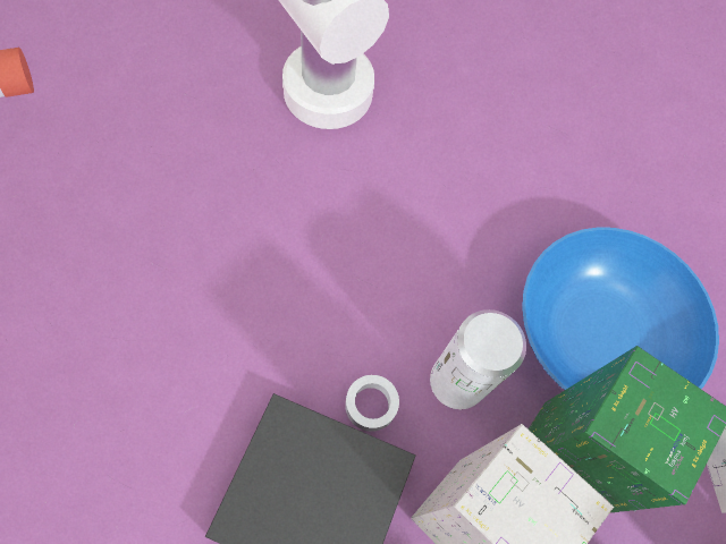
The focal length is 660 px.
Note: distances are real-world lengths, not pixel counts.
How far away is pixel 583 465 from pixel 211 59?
56.8 cm

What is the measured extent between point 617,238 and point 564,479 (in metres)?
0.313

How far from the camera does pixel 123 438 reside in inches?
22.83

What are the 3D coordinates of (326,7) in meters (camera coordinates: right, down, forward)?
(-0.032, -0.228, 0.570)

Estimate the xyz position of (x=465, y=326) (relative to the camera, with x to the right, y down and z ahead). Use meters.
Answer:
(0.078, 0.042, 0.500)

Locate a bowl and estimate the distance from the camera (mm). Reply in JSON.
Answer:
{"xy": [617, 306], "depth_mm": 657}

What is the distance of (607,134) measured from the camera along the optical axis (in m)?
0.741

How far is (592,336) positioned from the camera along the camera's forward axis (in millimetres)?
643

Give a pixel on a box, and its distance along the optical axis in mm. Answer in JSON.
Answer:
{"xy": [311, 483], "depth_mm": 550}

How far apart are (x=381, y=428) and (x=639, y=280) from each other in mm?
295

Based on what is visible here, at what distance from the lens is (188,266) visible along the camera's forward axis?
0.646 metres

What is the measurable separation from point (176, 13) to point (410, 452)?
55.8cm

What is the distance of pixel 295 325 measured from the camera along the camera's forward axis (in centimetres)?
63.0

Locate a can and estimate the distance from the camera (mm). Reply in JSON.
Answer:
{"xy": [478, 358], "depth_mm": 491}

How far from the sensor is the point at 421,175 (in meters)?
0.704

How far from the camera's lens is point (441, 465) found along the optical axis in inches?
23.23

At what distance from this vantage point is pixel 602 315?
652 millimetres

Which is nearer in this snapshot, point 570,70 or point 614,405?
point 614,405

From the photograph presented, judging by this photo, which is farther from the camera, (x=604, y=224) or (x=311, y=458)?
(x=604, y=224)

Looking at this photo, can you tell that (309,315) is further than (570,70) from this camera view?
No
